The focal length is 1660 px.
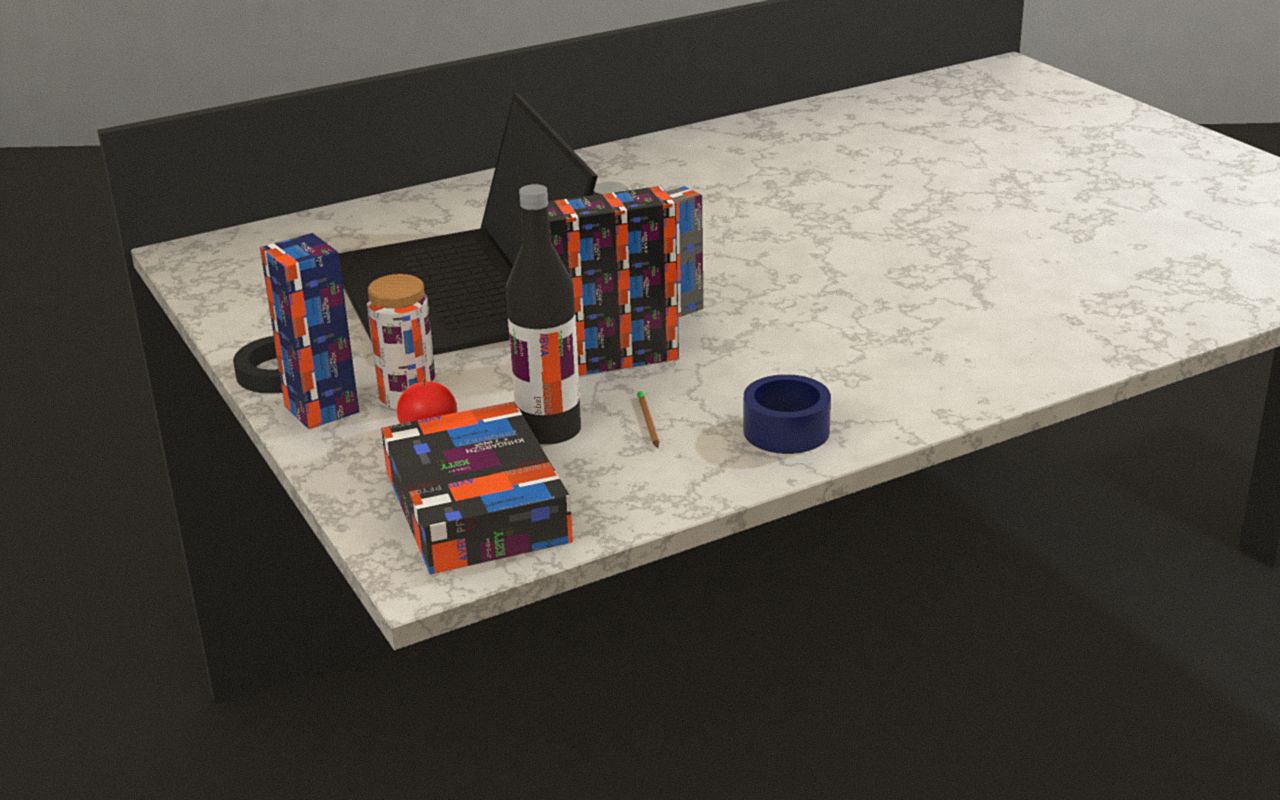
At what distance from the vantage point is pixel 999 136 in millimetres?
2722

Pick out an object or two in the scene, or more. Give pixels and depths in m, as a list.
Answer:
- box (476,487): 1.729 m

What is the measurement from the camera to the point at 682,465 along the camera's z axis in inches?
73.52

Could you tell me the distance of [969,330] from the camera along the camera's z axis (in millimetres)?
2131

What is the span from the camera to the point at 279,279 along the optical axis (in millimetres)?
1882

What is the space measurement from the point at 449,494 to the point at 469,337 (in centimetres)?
44.8

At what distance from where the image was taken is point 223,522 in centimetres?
270.4

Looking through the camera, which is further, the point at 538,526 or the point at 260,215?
the point at 260,215

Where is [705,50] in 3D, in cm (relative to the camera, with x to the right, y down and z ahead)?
(10.9, -58.4, 276.6)

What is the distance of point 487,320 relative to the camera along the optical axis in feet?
7.12

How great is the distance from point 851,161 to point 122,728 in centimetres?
154.3

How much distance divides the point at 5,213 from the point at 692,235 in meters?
3.26

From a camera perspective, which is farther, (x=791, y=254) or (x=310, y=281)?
(x=791, y=254)

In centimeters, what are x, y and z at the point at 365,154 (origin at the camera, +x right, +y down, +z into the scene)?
(-42.2, -37.8, 254.7)

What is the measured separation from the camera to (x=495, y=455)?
1784 millimetres

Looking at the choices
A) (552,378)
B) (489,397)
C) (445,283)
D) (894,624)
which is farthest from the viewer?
(894,624)

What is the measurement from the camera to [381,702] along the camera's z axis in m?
2.84

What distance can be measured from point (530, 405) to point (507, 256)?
47.7 centimetres
